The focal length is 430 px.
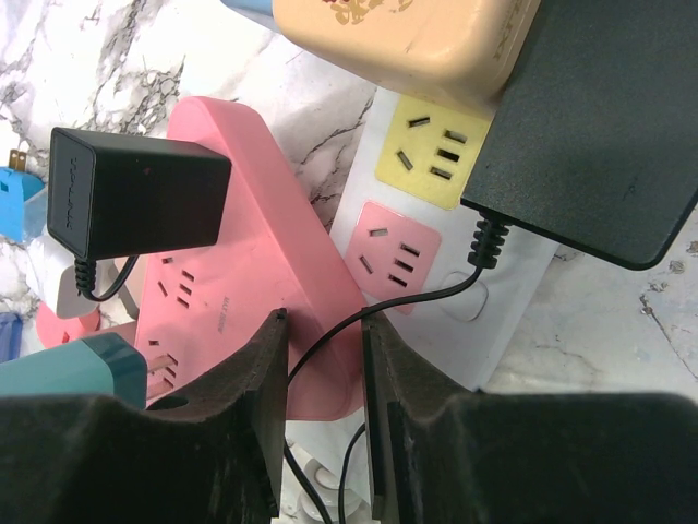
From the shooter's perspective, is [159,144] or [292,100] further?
[292,100]

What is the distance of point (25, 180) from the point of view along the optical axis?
1.076 feet

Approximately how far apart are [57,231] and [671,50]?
0.521ft

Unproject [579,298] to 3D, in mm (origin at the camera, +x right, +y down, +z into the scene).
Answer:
(82, 12, 154)

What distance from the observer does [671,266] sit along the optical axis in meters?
0.139

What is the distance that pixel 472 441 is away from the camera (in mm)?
34

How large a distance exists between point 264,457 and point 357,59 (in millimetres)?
86

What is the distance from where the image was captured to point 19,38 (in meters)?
0.313

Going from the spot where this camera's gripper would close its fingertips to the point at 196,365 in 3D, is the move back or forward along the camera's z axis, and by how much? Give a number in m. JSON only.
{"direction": "forward", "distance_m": 0.030}

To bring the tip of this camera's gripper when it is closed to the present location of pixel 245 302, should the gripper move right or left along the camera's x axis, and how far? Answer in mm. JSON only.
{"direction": "left", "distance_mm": 33}

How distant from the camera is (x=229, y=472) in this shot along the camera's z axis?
0.219ft

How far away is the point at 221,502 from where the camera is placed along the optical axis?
2.63 inches

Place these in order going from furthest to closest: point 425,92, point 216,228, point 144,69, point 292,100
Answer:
point 144,69
point 292,100
point 216,228
point 425,92

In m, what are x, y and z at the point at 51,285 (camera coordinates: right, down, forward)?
(-0.188, 0.013, 0.264)

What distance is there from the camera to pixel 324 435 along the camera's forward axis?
19.2 centimetres

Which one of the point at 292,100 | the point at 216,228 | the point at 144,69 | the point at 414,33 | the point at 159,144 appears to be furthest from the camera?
the point at 144,69

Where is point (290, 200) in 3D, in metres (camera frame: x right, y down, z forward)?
(-0.023, -0.024, 0.159)

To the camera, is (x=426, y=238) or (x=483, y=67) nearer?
(x=483, y=67)

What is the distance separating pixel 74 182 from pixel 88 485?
10.8 centimetres

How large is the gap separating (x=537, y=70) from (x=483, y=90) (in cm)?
1.2

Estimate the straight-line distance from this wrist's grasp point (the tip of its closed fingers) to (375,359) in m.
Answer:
0.050

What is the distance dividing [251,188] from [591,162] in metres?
0.106

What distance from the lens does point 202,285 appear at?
169mm

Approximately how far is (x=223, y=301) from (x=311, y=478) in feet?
0.359

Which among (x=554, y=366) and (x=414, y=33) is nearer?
(x=414, y=33)

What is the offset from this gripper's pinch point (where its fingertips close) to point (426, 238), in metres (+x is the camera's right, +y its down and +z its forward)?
(0.032, -0.029, -0.001)

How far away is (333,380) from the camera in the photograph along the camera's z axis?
14.4cm
